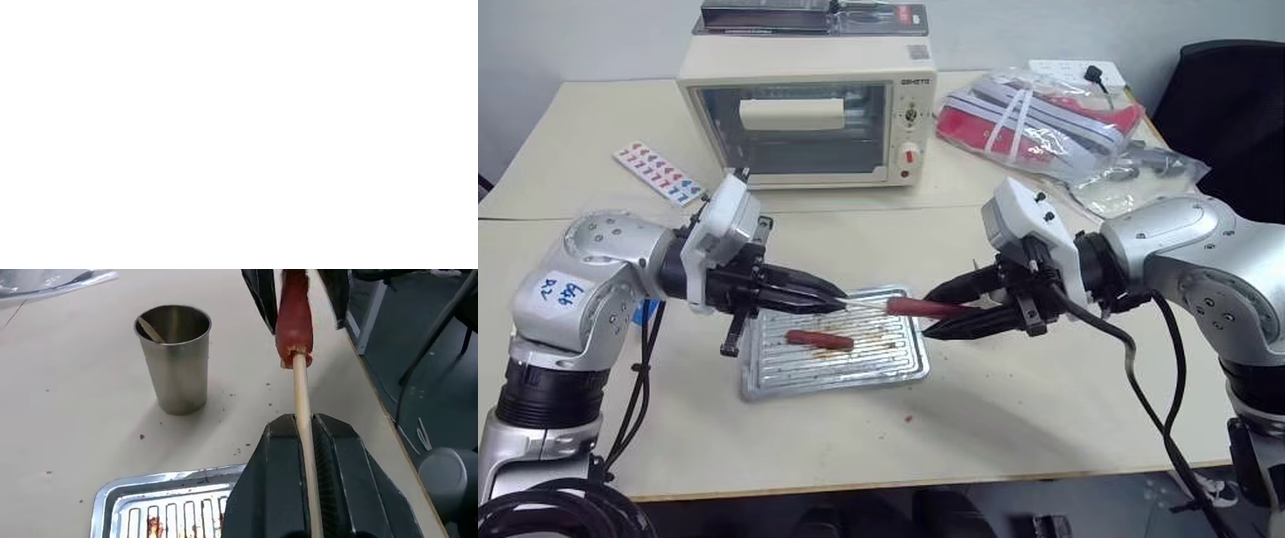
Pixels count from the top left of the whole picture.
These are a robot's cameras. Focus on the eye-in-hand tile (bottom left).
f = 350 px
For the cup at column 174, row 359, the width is 5.2 centimeters.
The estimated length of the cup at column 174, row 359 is 9.2 centimeters.
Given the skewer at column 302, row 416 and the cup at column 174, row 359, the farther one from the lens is the cup.
